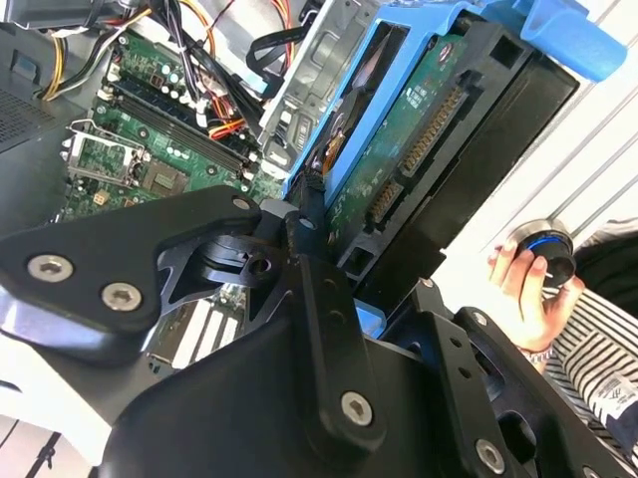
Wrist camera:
- How far is the point at (290, 41) from me, looking through this camera?
- Looks like 26.5 cm.
- Find the distance between the point at (609, 145) and the camera.
- Somewhere near 40.5 cm.
- The point at (177, 87) further away than the point at (284, 213)? (yes/no)
- yes
- distance camera the point at (79, 49)
- Looks like 36.2 cm.
- If I'm looking through this camera, how far away is the point at (411, 299)?
- The camera is 11.4 cm from the point at (411, 299).
